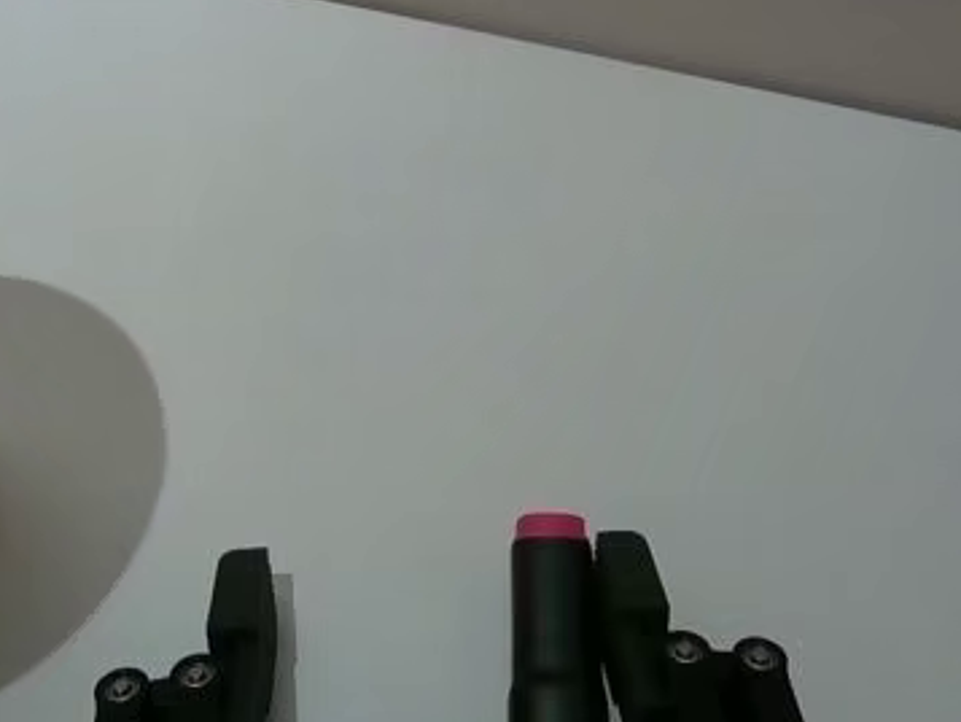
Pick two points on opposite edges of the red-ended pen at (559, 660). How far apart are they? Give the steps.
Real span ≈ 1.2 cm
Endpoints: (512, 660), (598, 660)
Span in the image = 598 - 512 = 86 px
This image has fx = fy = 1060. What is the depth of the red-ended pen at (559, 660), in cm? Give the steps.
Depth = focal length · real span / span in the image = 1060 · 1.2 / 86 = 14.8 cm
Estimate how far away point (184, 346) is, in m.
0.220
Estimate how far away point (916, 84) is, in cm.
24.9
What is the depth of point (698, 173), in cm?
23.8
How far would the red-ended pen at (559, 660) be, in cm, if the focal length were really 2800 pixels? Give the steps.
Depth = focal length · real span / span in the image = 2800 · 1.2 / 86 = 39.1 cm
